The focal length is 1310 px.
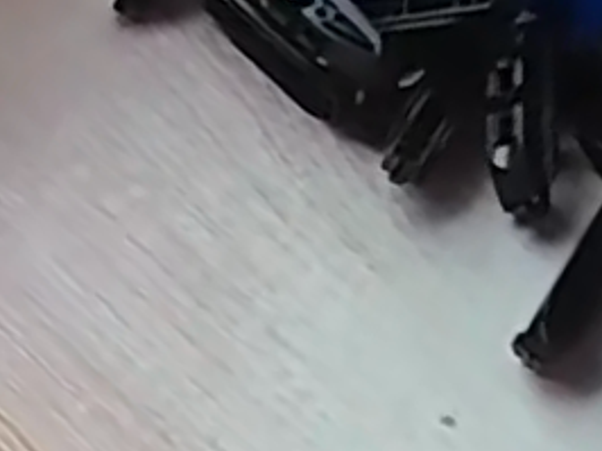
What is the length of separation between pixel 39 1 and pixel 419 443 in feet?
0.763

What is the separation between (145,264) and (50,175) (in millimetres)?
50

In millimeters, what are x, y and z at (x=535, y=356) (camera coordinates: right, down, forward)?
(75, 42, 421)

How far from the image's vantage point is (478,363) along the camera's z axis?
427 millimetres

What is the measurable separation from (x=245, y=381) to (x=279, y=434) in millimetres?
21

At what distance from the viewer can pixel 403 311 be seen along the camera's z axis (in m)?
0.437

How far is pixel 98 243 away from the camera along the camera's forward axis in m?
0.444

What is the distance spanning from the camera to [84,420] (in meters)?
0.401

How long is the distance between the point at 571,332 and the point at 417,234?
63 millimetres

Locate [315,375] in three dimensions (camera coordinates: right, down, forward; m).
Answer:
(0.005, 0.048, 0.419)

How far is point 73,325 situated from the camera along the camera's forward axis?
0.422m

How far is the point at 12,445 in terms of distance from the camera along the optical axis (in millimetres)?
391

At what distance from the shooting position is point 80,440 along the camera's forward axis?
39.6 centimetres

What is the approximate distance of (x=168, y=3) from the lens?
1.691ft

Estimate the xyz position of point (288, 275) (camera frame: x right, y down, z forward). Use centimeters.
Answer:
(-0.4, 1.7, 44.1)

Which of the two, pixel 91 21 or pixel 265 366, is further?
pixel 91 21

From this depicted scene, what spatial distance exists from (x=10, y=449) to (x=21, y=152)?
119mm

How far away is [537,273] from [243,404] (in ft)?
0.373

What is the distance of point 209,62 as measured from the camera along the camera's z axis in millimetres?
503

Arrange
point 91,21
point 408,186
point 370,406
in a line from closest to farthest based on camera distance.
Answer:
point 370,406 → point 408,186 → point 91,21

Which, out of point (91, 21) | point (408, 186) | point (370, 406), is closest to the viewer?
point (370, 406)

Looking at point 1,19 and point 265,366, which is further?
point 1,19

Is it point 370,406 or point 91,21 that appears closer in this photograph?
point 370,406
